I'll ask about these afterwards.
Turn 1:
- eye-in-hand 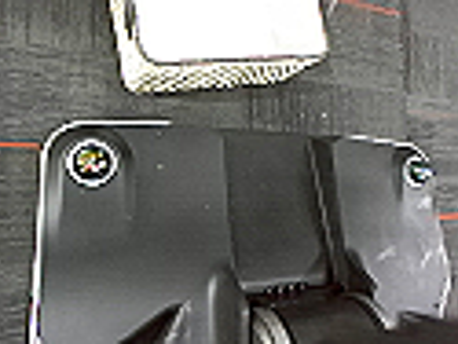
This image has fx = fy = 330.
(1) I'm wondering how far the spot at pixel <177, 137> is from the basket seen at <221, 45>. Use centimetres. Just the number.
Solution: 23.1
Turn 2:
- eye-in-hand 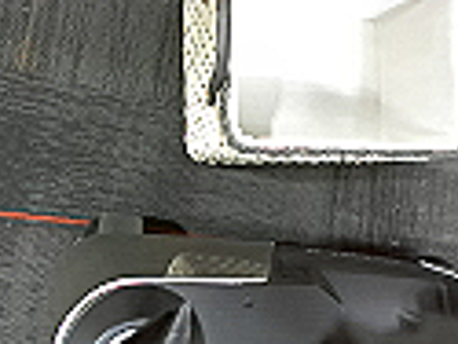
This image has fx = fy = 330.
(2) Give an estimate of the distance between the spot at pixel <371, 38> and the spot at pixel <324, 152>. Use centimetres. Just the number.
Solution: 33.4
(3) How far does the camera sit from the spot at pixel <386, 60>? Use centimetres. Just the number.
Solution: 60.0
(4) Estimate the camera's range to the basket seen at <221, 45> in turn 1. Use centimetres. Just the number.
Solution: 58.9
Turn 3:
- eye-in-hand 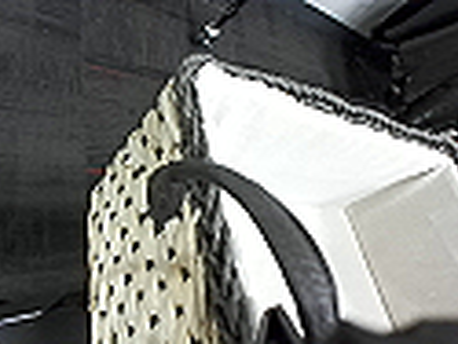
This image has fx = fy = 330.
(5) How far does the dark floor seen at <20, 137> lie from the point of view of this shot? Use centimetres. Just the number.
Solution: 80.7
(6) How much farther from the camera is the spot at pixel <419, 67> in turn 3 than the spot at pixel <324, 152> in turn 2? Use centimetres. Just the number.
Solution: 100.9
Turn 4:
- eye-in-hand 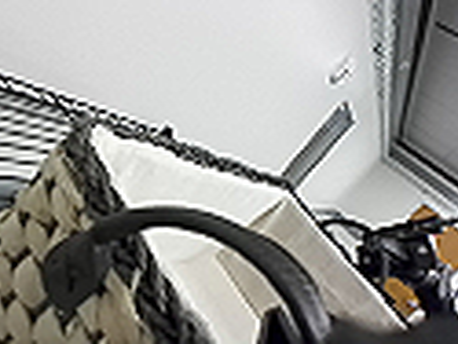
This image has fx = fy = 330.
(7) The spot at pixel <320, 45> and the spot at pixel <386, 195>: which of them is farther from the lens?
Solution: spot at pixel <386, 195>
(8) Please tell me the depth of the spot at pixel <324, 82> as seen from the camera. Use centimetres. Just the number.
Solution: 138.7
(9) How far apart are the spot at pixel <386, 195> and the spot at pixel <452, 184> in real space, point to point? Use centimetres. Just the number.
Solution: 68.3
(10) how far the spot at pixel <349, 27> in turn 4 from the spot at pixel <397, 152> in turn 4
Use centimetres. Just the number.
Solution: 310.4
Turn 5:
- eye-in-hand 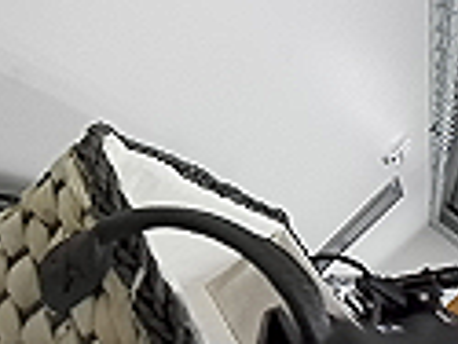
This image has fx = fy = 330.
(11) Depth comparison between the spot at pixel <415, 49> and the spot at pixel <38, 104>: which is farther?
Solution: spot at pixel <415, 49>
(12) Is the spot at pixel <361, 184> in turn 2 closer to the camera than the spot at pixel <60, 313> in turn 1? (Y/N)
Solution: N
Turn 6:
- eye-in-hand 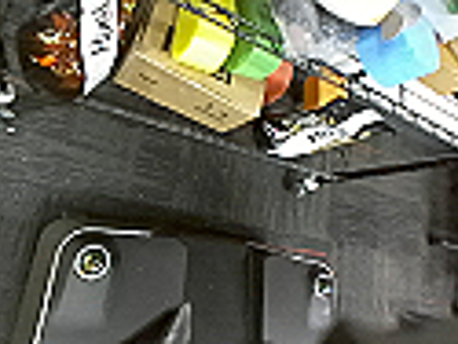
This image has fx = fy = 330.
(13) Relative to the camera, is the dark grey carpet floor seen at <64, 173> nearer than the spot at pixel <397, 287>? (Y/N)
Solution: Y
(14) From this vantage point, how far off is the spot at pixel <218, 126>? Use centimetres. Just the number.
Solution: 73.4
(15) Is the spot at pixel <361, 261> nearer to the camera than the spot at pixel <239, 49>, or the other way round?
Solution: spot at pixel <239, 49>
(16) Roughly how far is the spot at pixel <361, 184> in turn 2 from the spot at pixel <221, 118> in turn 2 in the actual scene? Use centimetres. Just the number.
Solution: 38.1
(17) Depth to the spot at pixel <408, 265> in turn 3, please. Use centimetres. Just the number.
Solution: 40.8
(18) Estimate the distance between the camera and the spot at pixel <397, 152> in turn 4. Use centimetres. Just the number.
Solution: 389.7
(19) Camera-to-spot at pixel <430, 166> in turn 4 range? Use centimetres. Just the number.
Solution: 376.5
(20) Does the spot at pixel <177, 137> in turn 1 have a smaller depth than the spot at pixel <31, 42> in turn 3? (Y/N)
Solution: Y
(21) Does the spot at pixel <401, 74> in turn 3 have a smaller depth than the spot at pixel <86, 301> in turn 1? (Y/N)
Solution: N
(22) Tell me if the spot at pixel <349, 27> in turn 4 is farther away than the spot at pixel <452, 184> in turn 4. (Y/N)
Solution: N
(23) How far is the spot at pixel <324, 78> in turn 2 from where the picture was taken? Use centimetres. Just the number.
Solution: 59.3
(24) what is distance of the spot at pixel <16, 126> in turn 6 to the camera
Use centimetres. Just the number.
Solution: 73.3
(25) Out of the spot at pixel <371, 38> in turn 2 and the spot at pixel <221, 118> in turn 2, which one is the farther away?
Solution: spot at pixel <371, 38> in turn 2
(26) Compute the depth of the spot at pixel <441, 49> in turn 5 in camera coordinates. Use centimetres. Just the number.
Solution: 95.5
